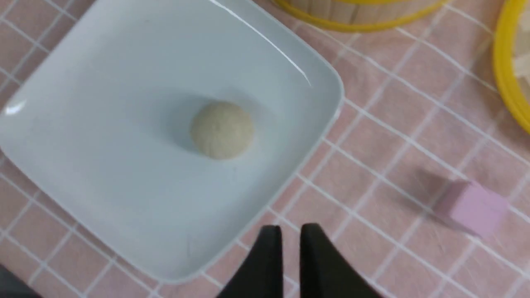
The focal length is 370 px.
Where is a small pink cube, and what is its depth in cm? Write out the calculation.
Position in the image: (472, 208)
Opposite edges: (460, 229), (483, 186)
Apparent size = √((483 − 460)² + (229 − 186)²) = 49 px
True size ≈ 3.6 cm
Depth = focal length × true size ÷ apparent size = 370 × 3.6 ÷ 49 = 27.2 cm
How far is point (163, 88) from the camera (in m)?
0.350
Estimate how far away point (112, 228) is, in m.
0.337
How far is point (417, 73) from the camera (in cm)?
33.3
